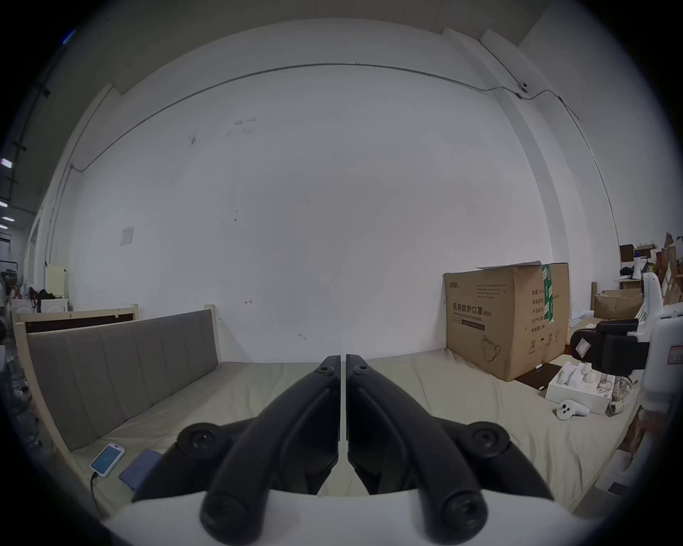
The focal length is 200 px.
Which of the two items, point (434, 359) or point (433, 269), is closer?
point (434, 359)

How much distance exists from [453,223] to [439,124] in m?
0.937

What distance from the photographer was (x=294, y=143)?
48.83 inches

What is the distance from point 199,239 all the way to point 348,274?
105.8 centimetres

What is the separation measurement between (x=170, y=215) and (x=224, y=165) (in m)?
0.591

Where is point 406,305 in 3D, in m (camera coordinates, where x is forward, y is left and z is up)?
(1.191, -0.398, -0.195)

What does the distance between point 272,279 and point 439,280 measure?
1.050 metres

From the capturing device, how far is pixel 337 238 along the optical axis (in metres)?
1.203

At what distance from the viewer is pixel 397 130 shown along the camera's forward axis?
50.02 inches

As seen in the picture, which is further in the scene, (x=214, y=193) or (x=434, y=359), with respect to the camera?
(x=214, y=193)

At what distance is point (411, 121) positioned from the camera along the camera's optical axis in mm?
1283

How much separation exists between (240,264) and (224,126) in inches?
49.76

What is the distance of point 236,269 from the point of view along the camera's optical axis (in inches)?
46.12

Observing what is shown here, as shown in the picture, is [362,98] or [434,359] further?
[362,98]

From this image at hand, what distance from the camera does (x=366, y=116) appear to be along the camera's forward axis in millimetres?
1274

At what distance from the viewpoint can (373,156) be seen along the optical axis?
1247mm

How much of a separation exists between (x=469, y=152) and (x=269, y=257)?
177.4 centimetres

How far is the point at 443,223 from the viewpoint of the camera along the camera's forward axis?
1.232 m

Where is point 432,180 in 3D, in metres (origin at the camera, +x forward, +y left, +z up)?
(1.249, -0.640, 0.662)

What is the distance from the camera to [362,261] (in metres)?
1.199

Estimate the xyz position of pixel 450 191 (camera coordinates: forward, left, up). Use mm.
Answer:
(1249, -781, 596)
